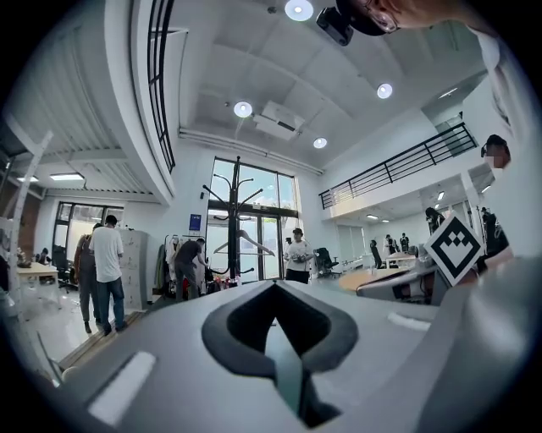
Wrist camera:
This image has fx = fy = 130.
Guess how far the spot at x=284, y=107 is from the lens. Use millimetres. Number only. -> 3125
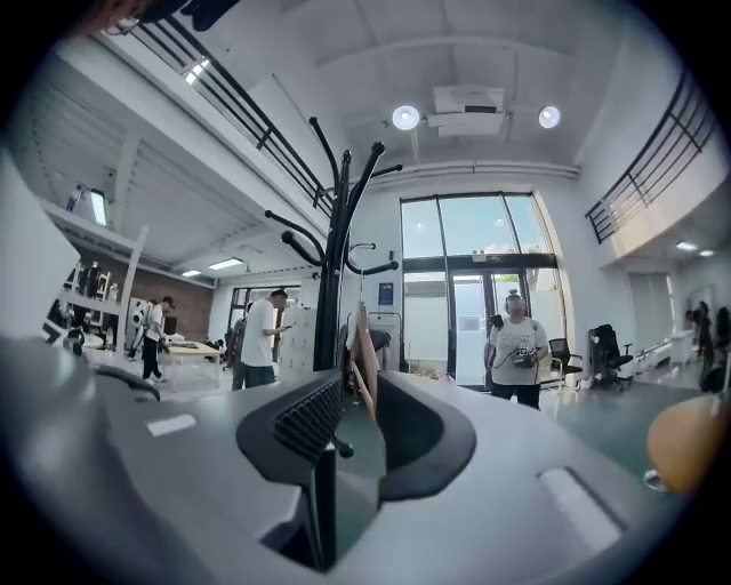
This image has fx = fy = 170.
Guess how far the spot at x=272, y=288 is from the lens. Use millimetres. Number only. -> 4372
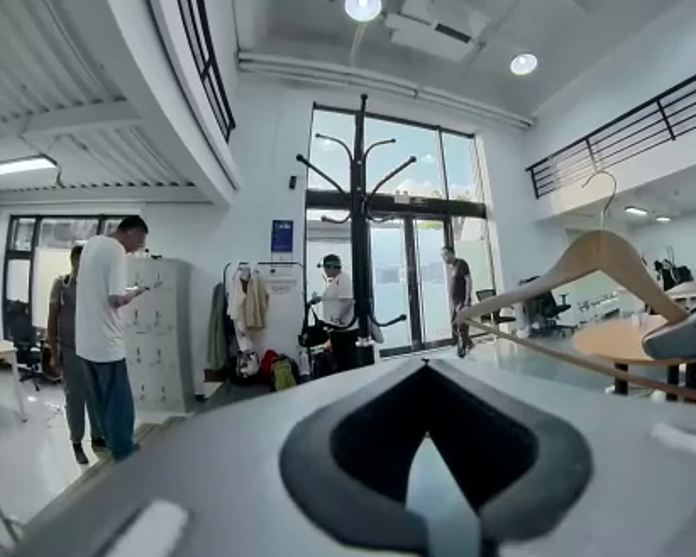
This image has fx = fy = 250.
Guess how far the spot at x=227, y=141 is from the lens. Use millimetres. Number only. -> 3453
